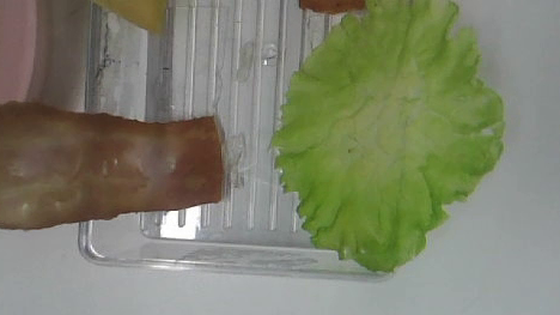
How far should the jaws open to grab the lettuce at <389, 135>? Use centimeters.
11.3 centimeters
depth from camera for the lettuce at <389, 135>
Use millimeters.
246 millimeters
